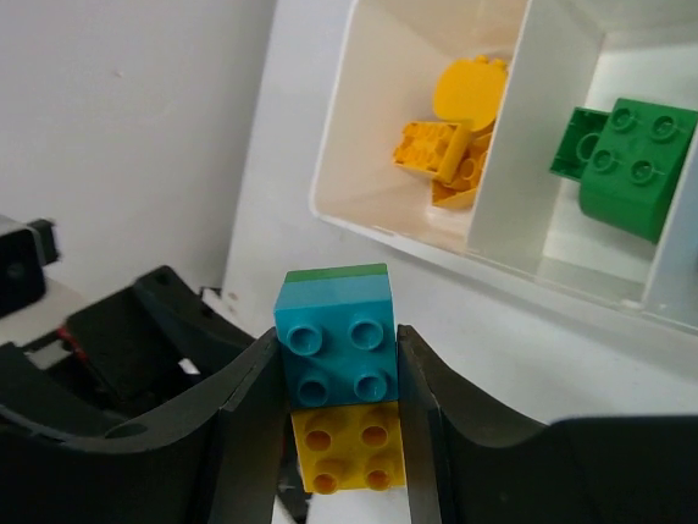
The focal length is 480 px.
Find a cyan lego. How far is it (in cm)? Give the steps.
Location: (332, 321)
Edges: (331, 279), (341, 404)
Apparent size = sqrt((341 - 331)^2 + (404 - 279)^2) = 125 px
Real size ≈ 3.5 cm
Depth = focal length * real size / apparent size = 480 * 3.5 / 125 = 13.4 cm
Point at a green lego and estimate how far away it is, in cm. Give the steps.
Location: (631, 171)
Edges: (600, 219), (639, 101)
Apparent size = sqrt((639 - 600)^2 + (219 - 101)^2) = 124 px
Real size ≈ 4.5 cm
Depth = focal length * real size / apparent size = 480 * 4.5 / 124 = 17.4 cm
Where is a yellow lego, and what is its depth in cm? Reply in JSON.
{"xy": [349, 446], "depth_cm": 13.9}
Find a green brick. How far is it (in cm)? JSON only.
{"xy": [371, 269], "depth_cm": 14.7}
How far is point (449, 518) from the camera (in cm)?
6.1
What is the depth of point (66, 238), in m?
0.639
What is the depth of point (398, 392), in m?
0.132
